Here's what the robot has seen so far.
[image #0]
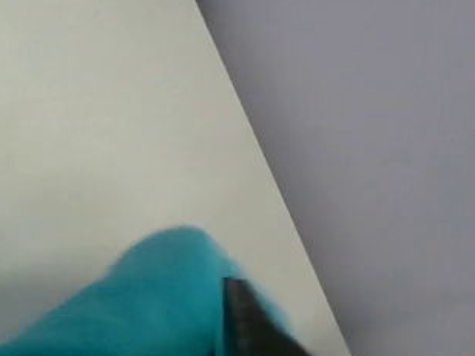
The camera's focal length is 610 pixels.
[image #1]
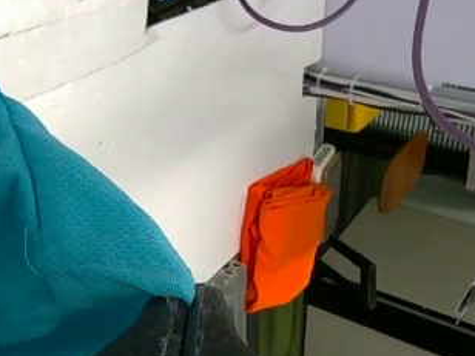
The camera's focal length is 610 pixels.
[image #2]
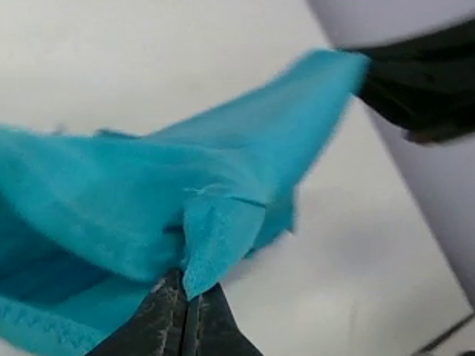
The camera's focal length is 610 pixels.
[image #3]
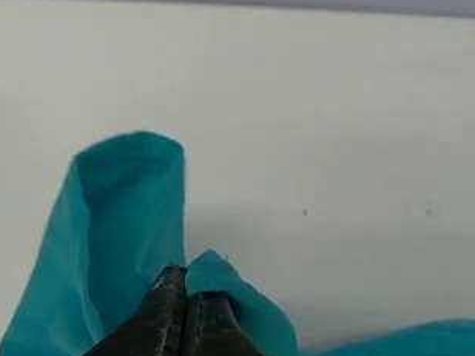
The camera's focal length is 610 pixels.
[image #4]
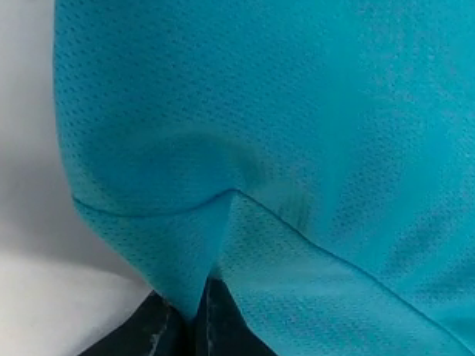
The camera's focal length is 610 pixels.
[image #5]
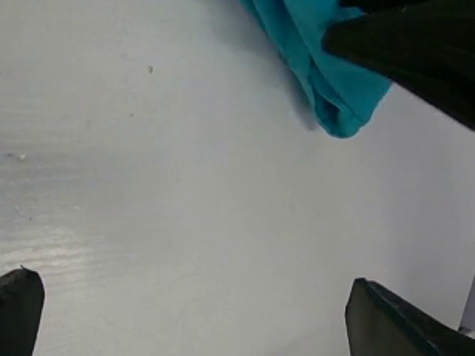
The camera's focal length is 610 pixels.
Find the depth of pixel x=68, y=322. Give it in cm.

Around 28.3 centimetres

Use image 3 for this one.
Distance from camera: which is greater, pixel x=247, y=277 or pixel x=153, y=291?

Pixel x=247, y=277

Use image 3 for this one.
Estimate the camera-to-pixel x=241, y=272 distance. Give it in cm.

Around 34.5 centimetres

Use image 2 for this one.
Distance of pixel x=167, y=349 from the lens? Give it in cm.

Around 9.4 centimetres

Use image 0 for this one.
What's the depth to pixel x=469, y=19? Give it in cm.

Around 54.3 centimetres

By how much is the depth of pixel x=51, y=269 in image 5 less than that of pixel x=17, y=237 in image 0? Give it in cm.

9.1 centimetres

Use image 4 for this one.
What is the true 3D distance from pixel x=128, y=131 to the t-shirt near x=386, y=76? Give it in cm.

Around 5.5 centimetres

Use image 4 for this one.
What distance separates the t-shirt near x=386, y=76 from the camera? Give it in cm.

Around 13.1 centimetres

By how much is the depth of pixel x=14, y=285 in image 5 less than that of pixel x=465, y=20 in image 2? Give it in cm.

24.8 centimetres

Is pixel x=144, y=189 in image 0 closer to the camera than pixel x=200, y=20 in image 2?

Yes

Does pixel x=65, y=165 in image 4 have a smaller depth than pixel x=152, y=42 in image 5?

Yes

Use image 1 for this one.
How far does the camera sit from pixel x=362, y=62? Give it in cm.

Around 94.1 centimetres

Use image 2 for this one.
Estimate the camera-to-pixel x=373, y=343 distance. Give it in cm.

Around 71.0 centimetres

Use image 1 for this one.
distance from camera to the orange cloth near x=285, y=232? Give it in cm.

Around 96.6 centimetres

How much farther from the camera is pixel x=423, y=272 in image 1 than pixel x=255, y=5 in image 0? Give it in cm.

301.6 centimetres

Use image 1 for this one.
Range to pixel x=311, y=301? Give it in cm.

Around 389.2 centimetres

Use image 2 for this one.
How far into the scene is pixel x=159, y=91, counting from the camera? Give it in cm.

Around 69.7 centimetres

